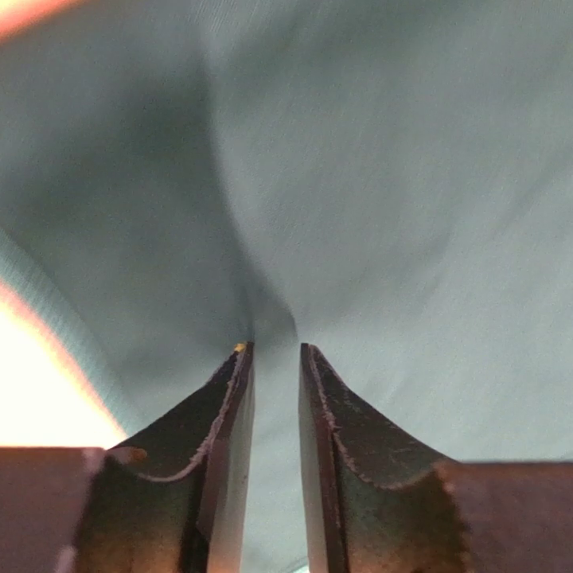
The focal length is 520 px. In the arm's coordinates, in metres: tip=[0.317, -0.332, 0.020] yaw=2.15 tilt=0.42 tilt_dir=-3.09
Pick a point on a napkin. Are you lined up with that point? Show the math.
Napkin: at (481, 179)
Spot straight below the gripper: (272, 345)
Gap right in the picture ~ 0.059 m
Gap up in the picture ~ 0.048 m
Picture right, in the arm's axes = (cos(yaw), sin(yaw)) = (cos(2.15), sin(2.15)) = (-0.547, 0.837)
Picture up, in the arm's axes = (-sin(yaw), cos(yaw)) = (-0.837, -0.547)
Move = gap right * picture right + gap up * picture up = 0.059 * (-0.547, 0.837) + 0.048 * (-0.837, -0.547) = (-0.072, 0.023) m
Target = tip + move = (0.317, -0.332) + (-0.072, 0.023) = (0.245, -0.309) m
Length of the move = sqrt((-0.072)**2 + 0.023**2) = 0.076 m
Lined up (within 0.02 m)? 0.076 >= 0.02, so no
